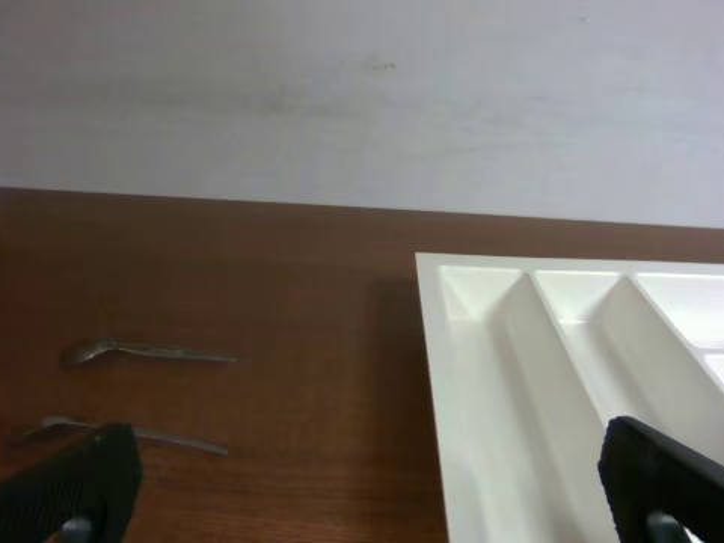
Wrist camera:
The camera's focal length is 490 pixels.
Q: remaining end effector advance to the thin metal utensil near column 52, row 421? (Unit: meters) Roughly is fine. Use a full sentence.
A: In the pointing direction, the distance still to close between the jaws and the thin metal utensil near column 52, row 421 is 0.17 m.
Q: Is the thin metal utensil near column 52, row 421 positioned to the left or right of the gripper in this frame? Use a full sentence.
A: Measured against the claw, the thin metal utensil near column 52, row 421 lies left.
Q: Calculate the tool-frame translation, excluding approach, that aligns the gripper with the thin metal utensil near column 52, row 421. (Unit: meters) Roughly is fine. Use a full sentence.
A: The in-plane displacement from the gripper axis to the thin metal utensil near column 52, row 421 amounts to 0.21 m left and 0.15 m down.
